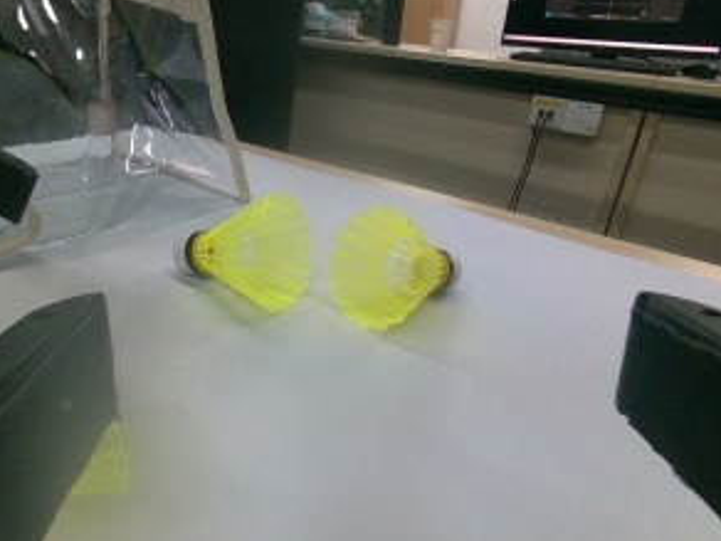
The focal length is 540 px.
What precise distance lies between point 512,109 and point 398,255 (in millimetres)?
1332

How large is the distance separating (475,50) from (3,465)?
1965 millimetres

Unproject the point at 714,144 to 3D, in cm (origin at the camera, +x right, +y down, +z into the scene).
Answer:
(82.5, -29.4, 131.9)

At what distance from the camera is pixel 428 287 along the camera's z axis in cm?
30.0

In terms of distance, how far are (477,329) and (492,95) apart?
4.446 ft

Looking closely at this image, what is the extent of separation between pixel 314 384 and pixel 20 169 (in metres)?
0.150

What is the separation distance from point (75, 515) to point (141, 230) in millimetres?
246

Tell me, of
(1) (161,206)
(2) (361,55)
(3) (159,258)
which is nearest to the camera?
(3) (159,258)

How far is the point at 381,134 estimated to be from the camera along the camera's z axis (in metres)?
1.725

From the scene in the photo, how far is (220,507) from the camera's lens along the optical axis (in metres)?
0.177

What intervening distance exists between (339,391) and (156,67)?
0.284 metres

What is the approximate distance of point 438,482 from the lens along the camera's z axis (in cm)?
19.9

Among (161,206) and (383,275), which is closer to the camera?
(383,275)

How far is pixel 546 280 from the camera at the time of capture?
37.2 cm

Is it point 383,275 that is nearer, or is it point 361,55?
point 383,275

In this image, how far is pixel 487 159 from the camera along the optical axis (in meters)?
1.576

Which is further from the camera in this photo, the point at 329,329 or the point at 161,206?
the point at 161,206

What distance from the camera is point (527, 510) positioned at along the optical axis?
192 mm

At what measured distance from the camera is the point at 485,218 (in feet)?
1.566

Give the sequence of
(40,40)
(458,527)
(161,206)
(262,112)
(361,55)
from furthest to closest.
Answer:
1. (361,55)
2. (262,112)
3. (161,206)
4. (40,40)
5. (458,527)

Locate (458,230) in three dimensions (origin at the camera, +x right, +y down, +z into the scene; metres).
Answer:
(0.078, -0.032, 0.441)

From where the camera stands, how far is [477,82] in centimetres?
152.9

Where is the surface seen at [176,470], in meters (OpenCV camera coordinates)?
(-0.066, 0.072, 0.188)
